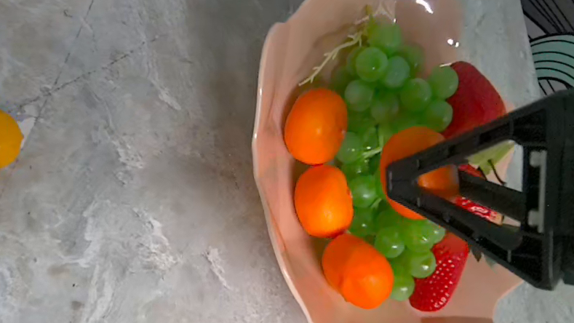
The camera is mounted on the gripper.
Would swinging the camera left bring the red strawberry at (431,295) closer to the middle of the image? Answer: no
Suppose a light puff of air blows the red strawberry at (431,295) slightly toward the camera's left. Do the red strawberry at (431,295) and the tangerine at (315,125) end up closer together or further apart? Answer: closer together
Discarding the one that sits higher in the picture, which of the tangerine at (315,125) or the red strawberry at (431,295) is kept? Answer: the red strawberry
